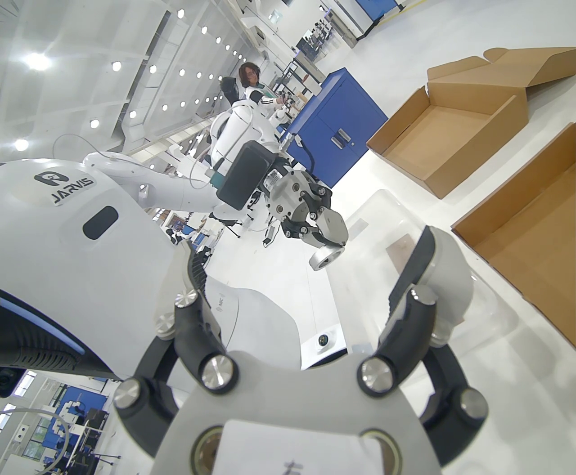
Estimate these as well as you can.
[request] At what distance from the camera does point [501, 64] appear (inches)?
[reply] 18.9
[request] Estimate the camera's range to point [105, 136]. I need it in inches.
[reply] 176.1
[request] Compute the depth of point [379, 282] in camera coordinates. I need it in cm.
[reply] 43.9
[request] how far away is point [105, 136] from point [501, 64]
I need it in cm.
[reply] 637.3
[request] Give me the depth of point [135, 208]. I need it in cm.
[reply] 34.8
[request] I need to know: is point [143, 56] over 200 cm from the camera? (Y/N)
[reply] Y
